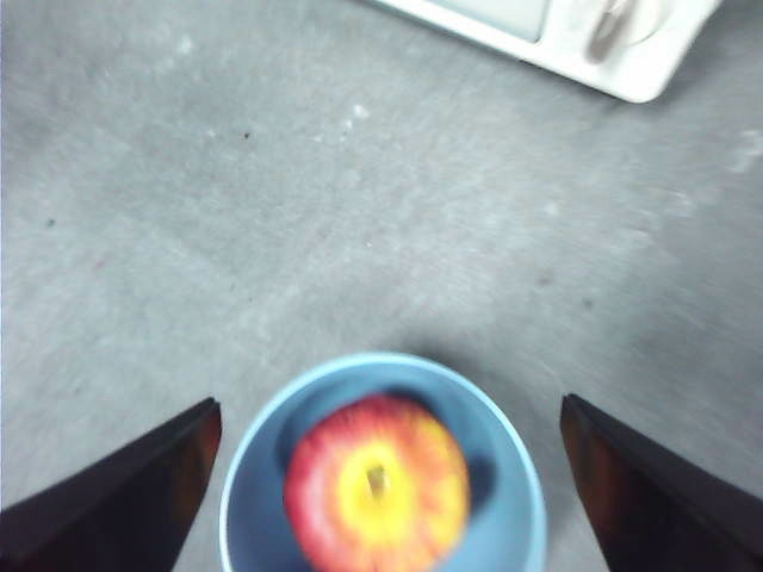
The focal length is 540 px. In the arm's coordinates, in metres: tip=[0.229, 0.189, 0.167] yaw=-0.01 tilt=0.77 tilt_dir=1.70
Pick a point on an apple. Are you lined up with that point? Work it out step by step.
Apple: pixel (378, 484)
Spot straight below the gripper: (420, 447)
Gap right in the picture ~ -0.016 m
Gap up in the picture ~ -0.013 m
Picture right, in the arm's axes = (cos(yaw), sin(yaw)) = (cos(-0.01), sin(-0.01)) = (1.000, -0.010)
Picture up, in the arm's axes = (-sin(yaw), cos(yaw)) = (0.010, 1.000)
Move = gap right * picture right + gap up * picture up = -0.016 * (1.000, -0.010) + (-0.013) * (0.010, 1.000) = (-0.016, -0.013) m
Goal = tip + move = (0.229, 0.189) + (-0.016, -0.013) = (0.213, 0.176) m
Length of the move = sqrt((-0.016)**2 + (-0.013)**2) = 0.021 m
Lined up (within 0.02 m)? 0.021 >= 0.02, so no
